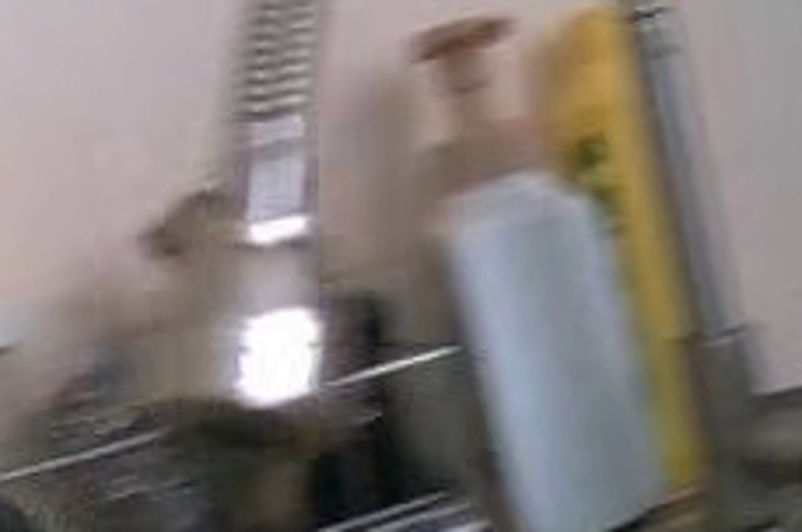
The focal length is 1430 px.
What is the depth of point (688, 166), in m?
0.452
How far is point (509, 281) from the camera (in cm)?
49.7
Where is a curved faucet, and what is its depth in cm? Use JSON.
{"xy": [274, 68], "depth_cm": 29.4}
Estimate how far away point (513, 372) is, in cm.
49.9
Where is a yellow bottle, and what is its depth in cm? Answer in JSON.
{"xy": [593, 106], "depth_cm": 53.3}
